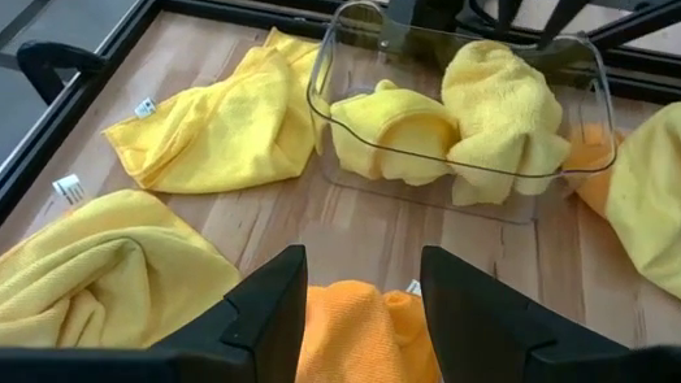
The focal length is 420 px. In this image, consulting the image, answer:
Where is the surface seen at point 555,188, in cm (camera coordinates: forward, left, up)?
(37.8, -19.1, 0.2)

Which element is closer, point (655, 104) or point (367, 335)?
point (367, 335)

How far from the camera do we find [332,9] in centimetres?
56.2

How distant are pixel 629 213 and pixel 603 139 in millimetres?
69

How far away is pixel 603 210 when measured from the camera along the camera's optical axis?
0.404m

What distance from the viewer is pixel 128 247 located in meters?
0.314

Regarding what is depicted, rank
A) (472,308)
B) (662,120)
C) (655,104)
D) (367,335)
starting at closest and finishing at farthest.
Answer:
(472,308)
(367,335)
(662,120)
(655,104)

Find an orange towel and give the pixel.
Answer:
(354, 345)

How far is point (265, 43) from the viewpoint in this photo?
0.529 m

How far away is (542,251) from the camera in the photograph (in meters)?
0.403

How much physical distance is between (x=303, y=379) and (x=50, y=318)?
169 mm

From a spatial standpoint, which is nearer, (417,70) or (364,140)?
(364,140)

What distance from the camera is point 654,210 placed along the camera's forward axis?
0.361 metres

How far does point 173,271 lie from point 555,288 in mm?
335

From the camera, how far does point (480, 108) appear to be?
1.266 ft

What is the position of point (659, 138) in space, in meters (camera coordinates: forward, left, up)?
(0.358, -0.269, 0.045)

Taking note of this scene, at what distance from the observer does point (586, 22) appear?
1.938 feet

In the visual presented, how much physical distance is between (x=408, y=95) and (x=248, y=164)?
0.544 ft
